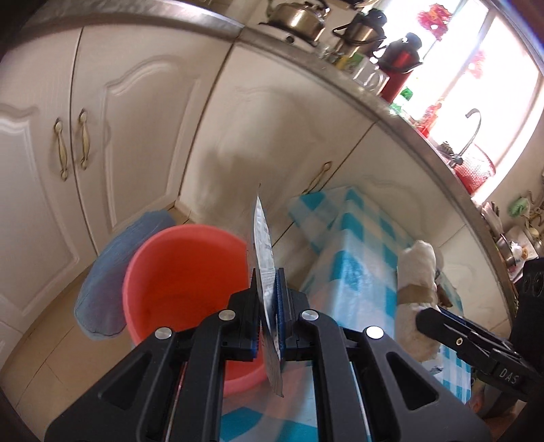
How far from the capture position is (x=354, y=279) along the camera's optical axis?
25.1cm

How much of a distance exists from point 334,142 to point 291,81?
18.7 cm

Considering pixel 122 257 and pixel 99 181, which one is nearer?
pixel 122 257

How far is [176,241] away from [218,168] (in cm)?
42.8

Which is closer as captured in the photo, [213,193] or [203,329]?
[203,329]

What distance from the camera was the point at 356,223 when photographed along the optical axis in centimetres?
35.7

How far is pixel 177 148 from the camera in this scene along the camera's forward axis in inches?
22.74

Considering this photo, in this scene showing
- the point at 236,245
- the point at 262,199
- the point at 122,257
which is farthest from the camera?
the point at 262,199

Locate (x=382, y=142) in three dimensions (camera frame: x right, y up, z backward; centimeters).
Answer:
(27.2, 19.1, -41.9)

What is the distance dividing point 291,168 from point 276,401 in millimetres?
520

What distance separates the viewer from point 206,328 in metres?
0.067

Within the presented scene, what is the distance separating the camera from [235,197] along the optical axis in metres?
0.684

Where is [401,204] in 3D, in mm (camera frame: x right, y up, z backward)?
(353, 48, -473)

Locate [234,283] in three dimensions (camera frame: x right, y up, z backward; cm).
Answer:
(-5.9, -10.5, -34.8)

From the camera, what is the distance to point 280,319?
0.077m

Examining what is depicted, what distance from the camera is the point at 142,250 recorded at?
214mm

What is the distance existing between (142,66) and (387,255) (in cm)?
59.3

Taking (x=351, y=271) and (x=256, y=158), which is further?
(x=256, y=158)

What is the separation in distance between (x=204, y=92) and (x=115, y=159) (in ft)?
1.004

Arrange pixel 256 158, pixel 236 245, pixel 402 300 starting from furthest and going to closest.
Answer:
1. pixel 256 158
2. pixel 236 245
3. pixel 402 300

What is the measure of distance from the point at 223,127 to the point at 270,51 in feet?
0.865

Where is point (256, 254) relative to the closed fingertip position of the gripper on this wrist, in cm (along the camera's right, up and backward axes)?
(-0.6, 1.8, 2.3)

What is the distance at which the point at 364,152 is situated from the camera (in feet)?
1.479

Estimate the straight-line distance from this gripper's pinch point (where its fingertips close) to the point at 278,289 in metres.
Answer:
0.036

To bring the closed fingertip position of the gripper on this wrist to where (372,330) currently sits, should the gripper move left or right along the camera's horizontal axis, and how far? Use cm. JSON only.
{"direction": "right", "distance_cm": 4.0}

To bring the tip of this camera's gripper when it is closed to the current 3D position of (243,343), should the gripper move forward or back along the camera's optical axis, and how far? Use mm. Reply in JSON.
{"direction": "back", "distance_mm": 64}

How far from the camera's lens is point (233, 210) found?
2.353 feet
